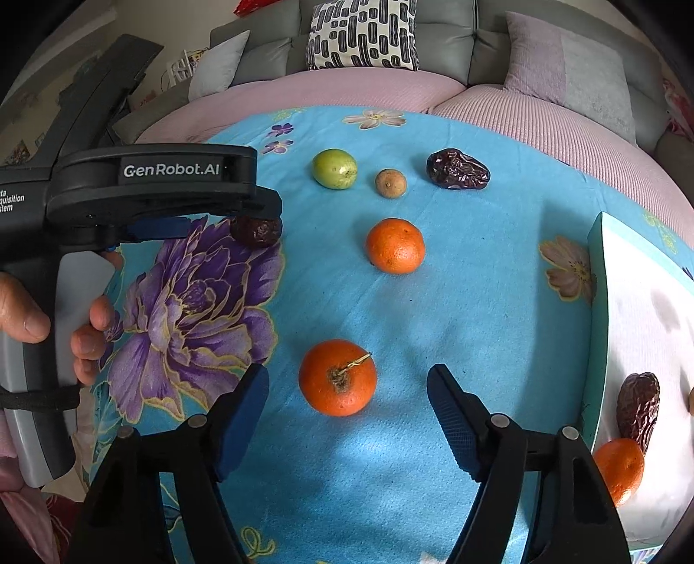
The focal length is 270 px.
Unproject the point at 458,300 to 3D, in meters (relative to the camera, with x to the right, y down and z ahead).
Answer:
(0.066, 0.001, 0.146)

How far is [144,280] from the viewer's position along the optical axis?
19.5 cm

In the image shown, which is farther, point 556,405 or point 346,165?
point 346,165

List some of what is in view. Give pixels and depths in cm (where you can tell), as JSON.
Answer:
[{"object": "large purple flower", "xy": [195, 303], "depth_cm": 17.2}, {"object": "black-and-white patterned cushion", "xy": [364, 34]}]

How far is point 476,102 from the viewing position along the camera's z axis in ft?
1.178

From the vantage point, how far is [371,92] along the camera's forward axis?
0.424 metres

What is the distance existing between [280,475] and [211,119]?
89.1 cm

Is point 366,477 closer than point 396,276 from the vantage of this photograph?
Yes

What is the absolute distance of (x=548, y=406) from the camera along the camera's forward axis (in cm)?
10.2

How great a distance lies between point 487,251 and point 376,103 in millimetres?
406

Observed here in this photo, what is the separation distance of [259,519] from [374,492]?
59mm

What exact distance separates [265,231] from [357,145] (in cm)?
16.8

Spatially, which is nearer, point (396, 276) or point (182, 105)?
point (396, 276)

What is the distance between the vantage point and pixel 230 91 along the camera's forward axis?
2.639ft

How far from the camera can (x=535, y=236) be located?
0.165 m

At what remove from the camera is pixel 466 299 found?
0.146m

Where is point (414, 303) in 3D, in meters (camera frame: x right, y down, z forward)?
(0.040, 0.003, 0.149)

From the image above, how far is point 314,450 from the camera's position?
4.40 inches
